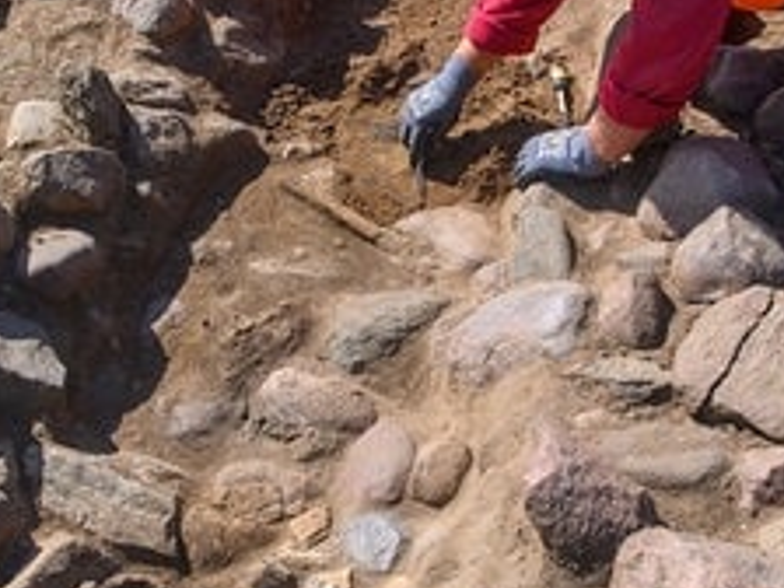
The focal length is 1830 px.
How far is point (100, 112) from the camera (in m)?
3.494
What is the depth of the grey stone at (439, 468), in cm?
291.8
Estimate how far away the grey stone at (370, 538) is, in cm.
287.1
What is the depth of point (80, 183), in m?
3.361
